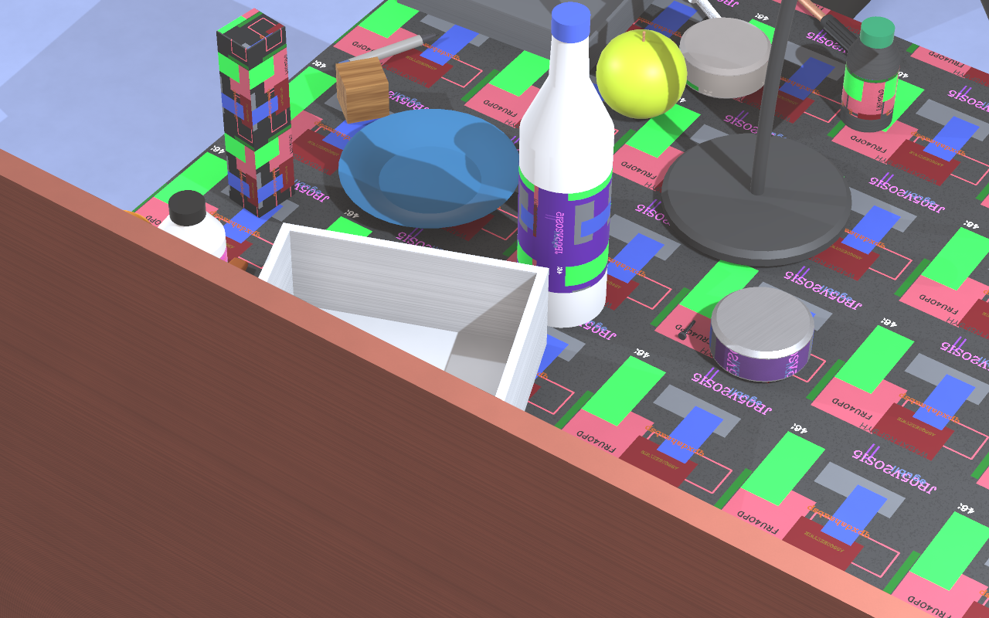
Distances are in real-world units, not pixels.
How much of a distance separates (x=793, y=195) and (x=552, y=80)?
13.20 inches

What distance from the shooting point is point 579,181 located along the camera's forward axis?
6.942 feet

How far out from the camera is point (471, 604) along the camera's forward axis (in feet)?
5.674

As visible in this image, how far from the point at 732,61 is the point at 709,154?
0.382 ft

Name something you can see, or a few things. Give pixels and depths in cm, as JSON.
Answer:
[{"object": "block", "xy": [362, 89], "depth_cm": 239.5}, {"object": "can", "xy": [725, 57], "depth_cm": 243.5}]

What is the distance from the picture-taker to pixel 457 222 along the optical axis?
7.524ft

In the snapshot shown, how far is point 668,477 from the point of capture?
82.89 inches

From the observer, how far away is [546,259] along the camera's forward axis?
7.140ft

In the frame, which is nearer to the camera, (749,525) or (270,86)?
(749,525)

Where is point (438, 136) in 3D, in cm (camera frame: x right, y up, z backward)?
(-5.1, 15.6, -239.2)

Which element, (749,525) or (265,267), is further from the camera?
(265,267)

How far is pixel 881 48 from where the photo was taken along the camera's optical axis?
2.358 m

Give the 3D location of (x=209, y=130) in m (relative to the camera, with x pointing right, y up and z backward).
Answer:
(-0.380, 0.238, -3.532)

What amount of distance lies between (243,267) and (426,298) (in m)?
0.174

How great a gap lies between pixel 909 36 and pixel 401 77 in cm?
140.2

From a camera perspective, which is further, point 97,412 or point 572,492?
point 97,412

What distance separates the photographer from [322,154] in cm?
238.5

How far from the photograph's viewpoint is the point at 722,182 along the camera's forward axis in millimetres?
2335
